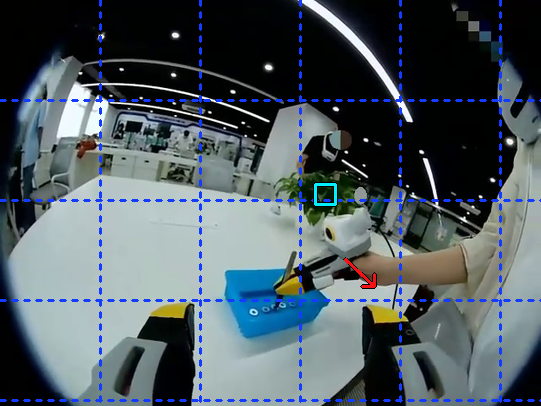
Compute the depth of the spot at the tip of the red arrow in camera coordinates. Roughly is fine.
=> 520 mm.
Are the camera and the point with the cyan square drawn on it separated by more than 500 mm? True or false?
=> True.
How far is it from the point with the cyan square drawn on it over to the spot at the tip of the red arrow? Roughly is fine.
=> 417 mm.
